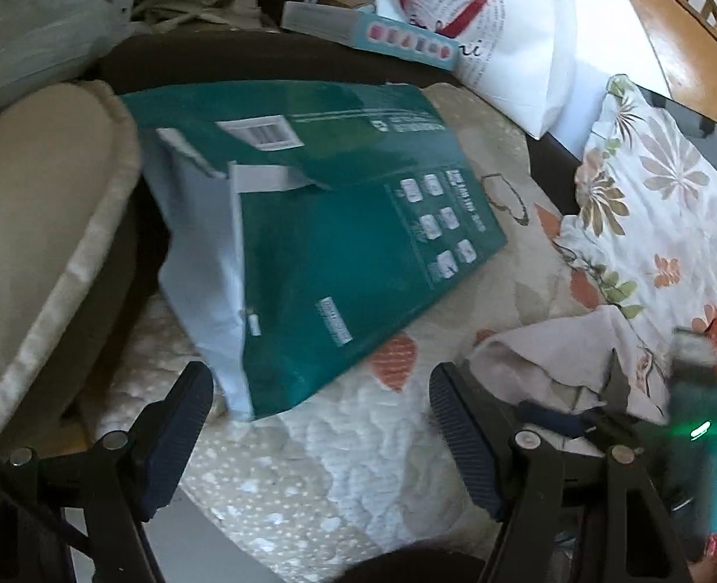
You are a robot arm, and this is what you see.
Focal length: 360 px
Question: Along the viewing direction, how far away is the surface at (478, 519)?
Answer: I'd estimate 220 millimetres.

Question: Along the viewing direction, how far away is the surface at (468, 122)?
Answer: I'd estimate 547 millimetres.

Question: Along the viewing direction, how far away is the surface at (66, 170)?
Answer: I'd estimate 114 millimetres.

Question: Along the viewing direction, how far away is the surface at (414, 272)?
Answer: I'd estimate 261 millimetres.

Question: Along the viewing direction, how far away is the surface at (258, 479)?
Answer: I'd estimate 192 millimetres.

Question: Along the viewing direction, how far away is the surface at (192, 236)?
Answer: I'd estimate 170 millimetres.

